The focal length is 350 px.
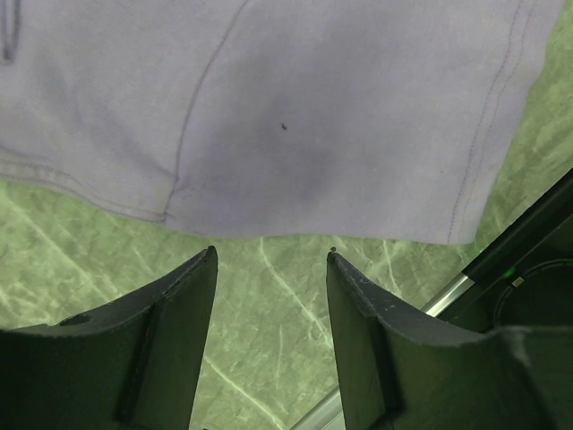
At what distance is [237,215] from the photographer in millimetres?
201

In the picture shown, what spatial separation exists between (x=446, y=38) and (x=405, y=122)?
44mm

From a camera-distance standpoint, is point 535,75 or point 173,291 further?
point 535,75

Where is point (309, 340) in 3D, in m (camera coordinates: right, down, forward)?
(0.017, 0.087, 0.247)

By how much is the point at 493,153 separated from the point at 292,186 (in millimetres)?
118

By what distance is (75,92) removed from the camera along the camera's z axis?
16.5 cm

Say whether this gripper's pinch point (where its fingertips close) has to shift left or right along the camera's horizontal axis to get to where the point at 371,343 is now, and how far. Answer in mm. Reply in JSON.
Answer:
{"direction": "right", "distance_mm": 24}

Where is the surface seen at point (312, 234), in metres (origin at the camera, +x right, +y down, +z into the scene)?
(0.017, 0.010, 0.211)

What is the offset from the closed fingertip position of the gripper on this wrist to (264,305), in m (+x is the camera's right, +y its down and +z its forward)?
(-0.008, 0.040, 0.080)

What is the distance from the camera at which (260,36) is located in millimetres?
163

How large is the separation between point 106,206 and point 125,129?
0.04 meters

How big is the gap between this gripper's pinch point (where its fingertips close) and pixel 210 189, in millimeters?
65

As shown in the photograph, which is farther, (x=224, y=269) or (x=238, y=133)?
(x=224, y=269)

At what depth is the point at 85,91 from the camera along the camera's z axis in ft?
0.54

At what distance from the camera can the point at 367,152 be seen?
192 mm

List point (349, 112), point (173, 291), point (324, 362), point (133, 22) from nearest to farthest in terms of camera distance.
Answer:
point (173, 291), point (133, 22), point (349, 112), point (324, 362)

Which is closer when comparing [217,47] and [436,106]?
[217,47]

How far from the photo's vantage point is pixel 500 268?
23.1 centimetres

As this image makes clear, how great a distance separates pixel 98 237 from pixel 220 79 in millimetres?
113

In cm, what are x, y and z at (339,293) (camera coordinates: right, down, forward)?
(1.8, 2.5, 11.7)

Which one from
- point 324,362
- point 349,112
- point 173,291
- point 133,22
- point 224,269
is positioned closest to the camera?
point 173,291

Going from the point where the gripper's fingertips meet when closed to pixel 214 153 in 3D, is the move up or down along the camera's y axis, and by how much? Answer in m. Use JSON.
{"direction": "up", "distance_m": 0.051}

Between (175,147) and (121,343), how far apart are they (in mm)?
133

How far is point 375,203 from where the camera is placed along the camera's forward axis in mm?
206

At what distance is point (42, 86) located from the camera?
6.39 inches

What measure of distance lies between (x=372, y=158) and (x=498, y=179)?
8.0 centimetres

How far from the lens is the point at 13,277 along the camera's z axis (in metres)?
0.20
